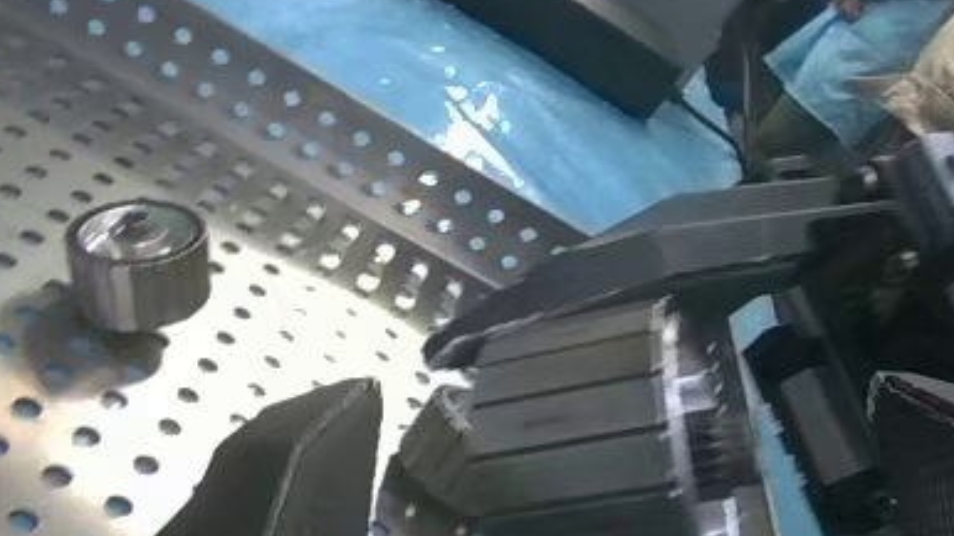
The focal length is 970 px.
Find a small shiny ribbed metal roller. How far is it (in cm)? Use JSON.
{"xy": [142, 250], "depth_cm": 24.5}
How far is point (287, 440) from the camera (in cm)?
8.6
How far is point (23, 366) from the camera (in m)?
0.230
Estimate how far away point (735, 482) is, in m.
0.119
